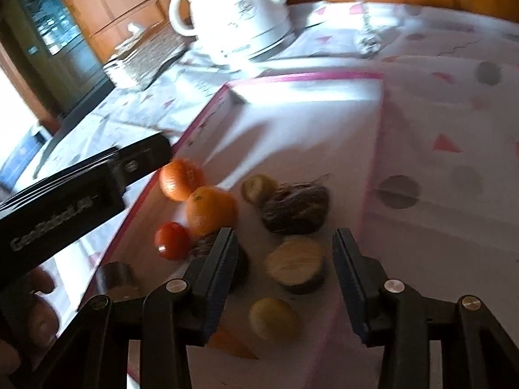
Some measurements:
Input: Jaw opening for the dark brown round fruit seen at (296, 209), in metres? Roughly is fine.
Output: I'd put it at 0.04 metres.
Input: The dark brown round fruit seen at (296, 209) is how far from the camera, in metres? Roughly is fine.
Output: It's roughly 0.16 metres from the lens.
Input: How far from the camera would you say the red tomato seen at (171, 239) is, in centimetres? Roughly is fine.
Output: Maybe 19 centimetres.
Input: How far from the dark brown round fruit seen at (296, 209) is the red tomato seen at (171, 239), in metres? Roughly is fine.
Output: Straight line: 0.10 metres.
